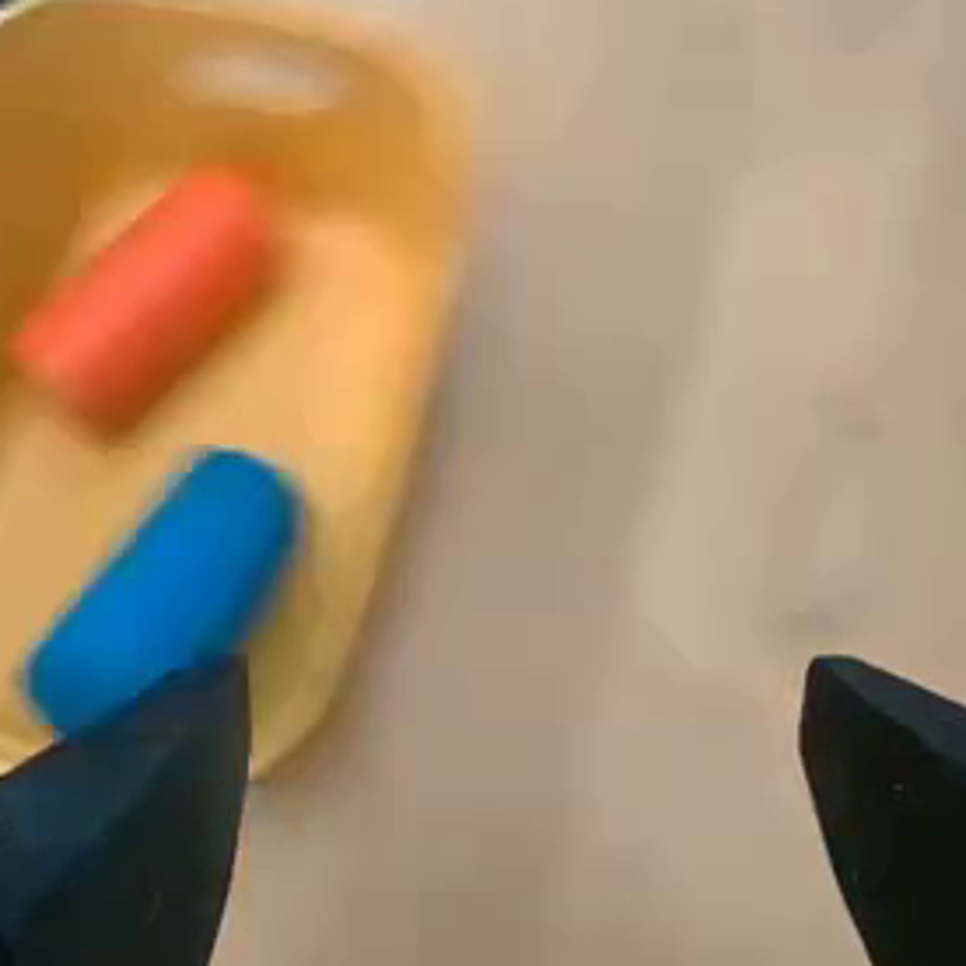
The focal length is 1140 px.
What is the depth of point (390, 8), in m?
0.288
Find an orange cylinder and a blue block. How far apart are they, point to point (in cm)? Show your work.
Orange cylinder: pixel (148, 306), depth ≈ 23.4 cm
Blue block: pixel (173, 607), depth ≈ 19.8 cm
Offset in the image plane ≈ 6.1 cm
Depth offset = 23.4 - 19.8 = 3.6 cm
Straight-line distance = √(offset in the image plane² + depth offset²) = √(6.1² + 3.6²) = 7.1 cm
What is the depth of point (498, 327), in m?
0.263
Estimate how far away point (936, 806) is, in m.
0.083
